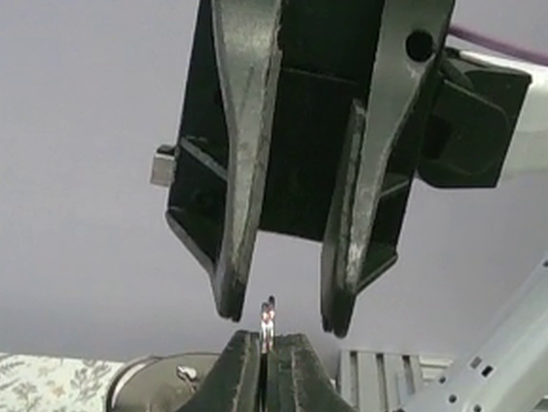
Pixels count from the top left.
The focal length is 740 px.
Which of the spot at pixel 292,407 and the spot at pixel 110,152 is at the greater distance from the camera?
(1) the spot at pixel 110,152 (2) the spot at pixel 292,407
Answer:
(1)
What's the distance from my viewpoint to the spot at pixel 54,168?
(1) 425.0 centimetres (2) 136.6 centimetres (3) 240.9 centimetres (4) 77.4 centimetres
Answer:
(4)
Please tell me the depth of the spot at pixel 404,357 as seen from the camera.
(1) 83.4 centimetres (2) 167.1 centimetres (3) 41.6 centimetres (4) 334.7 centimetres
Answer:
(1)
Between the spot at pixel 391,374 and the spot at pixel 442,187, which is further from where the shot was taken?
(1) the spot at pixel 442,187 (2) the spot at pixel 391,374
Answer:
(2)
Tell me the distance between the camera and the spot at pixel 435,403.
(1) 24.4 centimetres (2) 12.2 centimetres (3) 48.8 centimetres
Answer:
(3)
